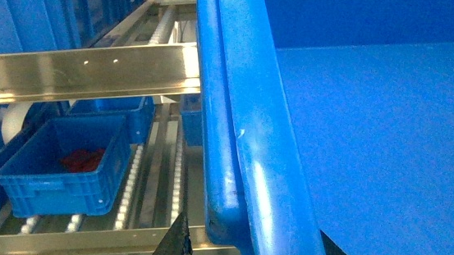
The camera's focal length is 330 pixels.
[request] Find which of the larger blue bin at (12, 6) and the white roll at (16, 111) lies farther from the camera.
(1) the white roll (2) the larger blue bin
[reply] 1
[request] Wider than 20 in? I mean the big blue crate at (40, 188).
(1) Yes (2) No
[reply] 2
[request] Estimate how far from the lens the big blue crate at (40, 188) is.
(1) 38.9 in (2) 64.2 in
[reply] 1
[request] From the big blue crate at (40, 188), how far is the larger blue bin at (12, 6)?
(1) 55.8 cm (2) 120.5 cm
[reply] 1
